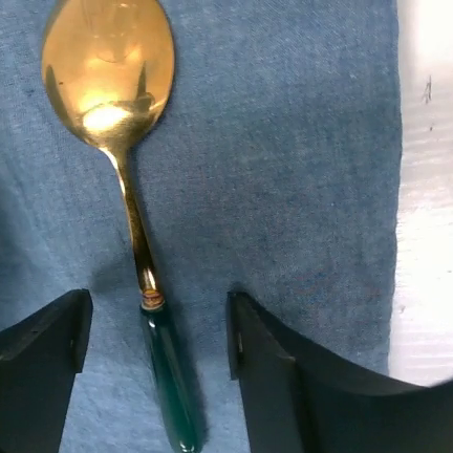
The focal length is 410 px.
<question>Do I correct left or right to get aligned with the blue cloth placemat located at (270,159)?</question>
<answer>right</answer>
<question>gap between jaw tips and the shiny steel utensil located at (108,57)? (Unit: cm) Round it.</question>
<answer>8 cm</answer>
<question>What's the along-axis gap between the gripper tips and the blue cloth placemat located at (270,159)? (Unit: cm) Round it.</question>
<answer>2 cm</answer>
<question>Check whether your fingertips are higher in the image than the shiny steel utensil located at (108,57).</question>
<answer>no</answer>
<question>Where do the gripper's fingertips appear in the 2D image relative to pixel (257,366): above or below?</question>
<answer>above</answer>
